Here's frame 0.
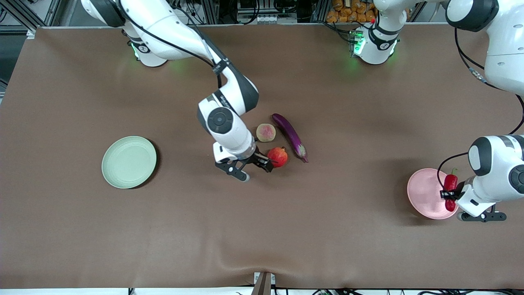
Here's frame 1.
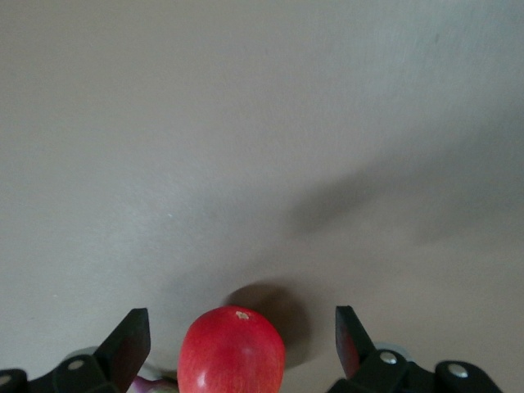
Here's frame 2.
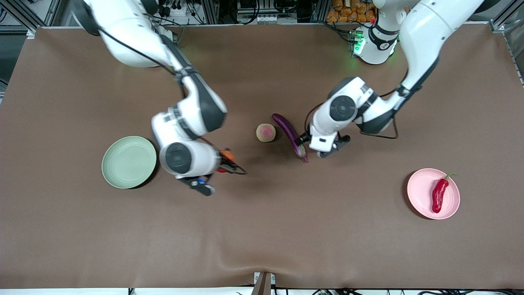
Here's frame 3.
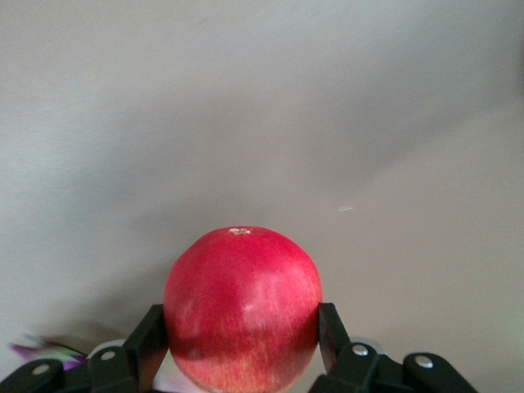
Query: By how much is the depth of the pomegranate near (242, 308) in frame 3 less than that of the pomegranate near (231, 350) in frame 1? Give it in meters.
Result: 0.081m
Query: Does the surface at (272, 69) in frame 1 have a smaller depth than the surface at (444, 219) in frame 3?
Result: yes
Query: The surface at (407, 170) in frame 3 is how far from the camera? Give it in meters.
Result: 0.311m
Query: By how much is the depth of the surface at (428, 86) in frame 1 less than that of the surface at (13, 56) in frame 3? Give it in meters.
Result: 0.050m
